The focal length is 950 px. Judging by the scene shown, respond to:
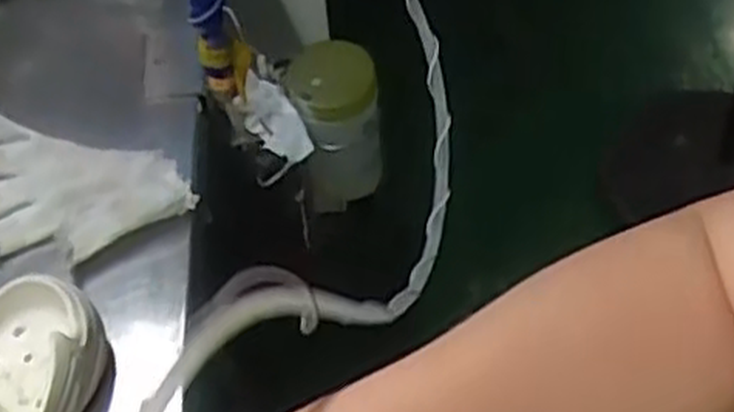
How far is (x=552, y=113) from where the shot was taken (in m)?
1.695

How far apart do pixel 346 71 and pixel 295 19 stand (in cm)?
41.7

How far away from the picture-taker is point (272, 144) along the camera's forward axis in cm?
80.8

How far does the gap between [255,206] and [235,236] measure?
46 mm

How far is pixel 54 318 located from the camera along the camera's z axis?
0.579 meters

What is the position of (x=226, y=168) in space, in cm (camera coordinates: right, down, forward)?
(-12.4, -3.3, 83.9)

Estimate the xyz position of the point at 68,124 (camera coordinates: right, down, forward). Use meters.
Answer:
(-0.270, -0.074, 0.866)

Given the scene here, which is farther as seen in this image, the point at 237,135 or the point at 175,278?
the point at 237,135

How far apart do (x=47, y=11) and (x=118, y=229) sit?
33.7cm

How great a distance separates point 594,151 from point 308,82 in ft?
3.439

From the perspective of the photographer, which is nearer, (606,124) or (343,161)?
(343,161)

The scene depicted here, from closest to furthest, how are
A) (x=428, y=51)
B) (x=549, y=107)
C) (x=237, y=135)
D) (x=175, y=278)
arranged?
(x=428, y=51), (x=175, y=278), (x=237, y=135), (x=549, y=107)

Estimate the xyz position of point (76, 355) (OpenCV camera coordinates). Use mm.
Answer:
(-168, 87, 554)

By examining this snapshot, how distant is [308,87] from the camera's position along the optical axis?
81.9 centimetres

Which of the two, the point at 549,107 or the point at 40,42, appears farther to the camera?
the point at 549,107

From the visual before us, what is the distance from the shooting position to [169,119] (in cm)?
83.4

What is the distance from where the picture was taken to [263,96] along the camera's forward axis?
81.6 centimetres

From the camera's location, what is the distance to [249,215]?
2.934 ft

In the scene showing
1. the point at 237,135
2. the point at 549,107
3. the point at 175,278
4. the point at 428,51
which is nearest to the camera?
the point at 428,51

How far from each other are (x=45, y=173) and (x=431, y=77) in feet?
0.993

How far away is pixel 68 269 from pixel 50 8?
1.135 ft

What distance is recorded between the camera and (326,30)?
1.214 m

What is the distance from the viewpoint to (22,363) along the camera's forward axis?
0.573m
